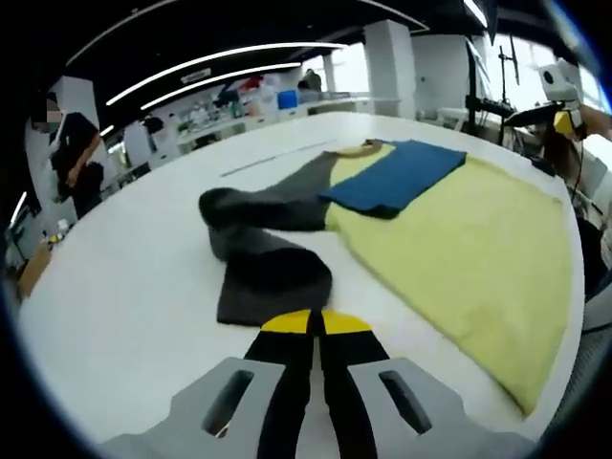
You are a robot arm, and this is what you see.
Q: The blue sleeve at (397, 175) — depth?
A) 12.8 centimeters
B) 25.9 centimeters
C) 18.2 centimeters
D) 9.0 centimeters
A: B)
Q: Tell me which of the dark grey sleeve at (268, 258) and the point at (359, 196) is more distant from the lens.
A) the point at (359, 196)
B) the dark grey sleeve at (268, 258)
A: A)
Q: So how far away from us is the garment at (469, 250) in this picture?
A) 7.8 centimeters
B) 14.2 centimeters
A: B)
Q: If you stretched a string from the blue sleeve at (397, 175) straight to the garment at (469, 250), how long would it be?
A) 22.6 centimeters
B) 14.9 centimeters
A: B)
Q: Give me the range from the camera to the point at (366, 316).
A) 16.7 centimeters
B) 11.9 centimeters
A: B)
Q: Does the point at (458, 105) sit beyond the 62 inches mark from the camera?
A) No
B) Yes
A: B)
